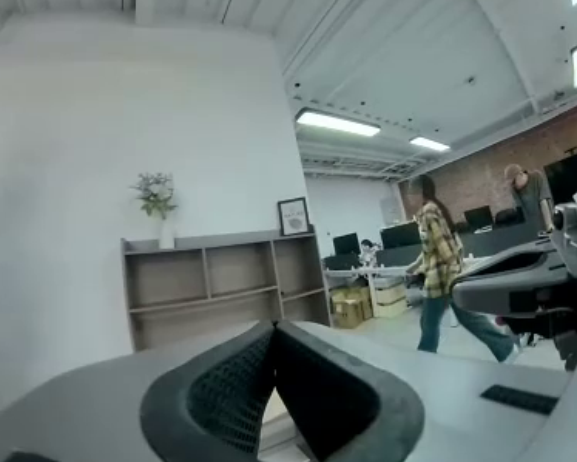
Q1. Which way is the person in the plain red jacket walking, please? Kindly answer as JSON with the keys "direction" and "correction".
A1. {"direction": "left", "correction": "The walking person is wearing a yellowish plaid shirt, not a plain red jacket."}

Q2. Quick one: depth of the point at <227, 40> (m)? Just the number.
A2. 1.4

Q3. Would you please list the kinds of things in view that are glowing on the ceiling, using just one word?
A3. Lights

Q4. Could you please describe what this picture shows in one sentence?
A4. A black gripper is in the foreground of a bright office, with a grey shelf unit against a white wall on the left and people near desks with monitors on the right.

